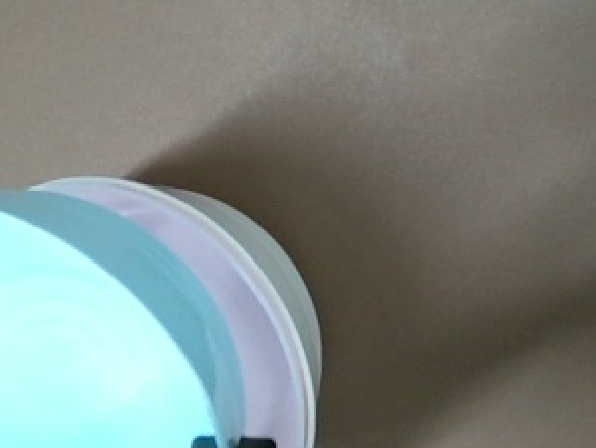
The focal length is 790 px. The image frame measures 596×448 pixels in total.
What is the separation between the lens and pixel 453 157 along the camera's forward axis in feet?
0.729

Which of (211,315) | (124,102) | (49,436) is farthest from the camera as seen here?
(124,102)

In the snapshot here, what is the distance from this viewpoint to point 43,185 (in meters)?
0.262

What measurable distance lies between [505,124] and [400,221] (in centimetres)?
4.1

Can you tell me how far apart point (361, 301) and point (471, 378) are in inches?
1.54

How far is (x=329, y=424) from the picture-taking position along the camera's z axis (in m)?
0.249

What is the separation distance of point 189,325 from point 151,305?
12 mm

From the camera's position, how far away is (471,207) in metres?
0.224

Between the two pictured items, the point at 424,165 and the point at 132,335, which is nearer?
the point at 132,335

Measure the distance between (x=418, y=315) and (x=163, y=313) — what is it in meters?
0.107

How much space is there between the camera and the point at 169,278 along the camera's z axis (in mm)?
162

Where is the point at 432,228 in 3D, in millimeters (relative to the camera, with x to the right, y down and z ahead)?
(39, 1, 228)

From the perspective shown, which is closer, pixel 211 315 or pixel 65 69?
pixel 211 315

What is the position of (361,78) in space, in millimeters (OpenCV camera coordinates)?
(18, -42, 226)

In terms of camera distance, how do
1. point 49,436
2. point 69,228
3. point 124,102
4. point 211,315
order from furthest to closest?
point 124,102 > point 49,436 > point 211,315 > point 69,228

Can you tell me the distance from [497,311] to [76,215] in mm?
126

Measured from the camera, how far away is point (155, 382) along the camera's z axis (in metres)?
0.193

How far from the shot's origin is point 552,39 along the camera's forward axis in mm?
208

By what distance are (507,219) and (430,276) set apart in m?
0.028

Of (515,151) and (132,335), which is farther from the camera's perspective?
(515,151)

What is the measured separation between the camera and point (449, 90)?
21.9 cm

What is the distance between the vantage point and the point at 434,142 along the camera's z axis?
0.223 meters

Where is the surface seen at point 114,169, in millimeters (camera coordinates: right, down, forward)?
(-60, -18, 257)
